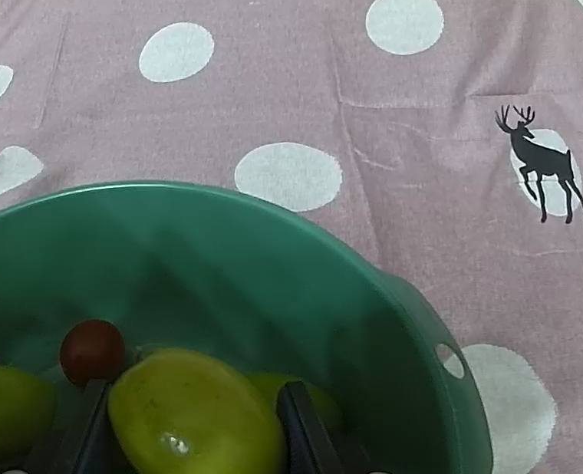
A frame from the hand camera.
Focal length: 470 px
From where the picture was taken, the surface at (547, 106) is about 0.327 m away.
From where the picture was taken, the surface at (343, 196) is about 0.285 m away.
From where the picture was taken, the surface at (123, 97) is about 0.367 m away.
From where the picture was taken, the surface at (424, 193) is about 0.296 m away.
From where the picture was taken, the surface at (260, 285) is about 0.172 m away.
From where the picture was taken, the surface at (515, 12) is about 0.322 m away.
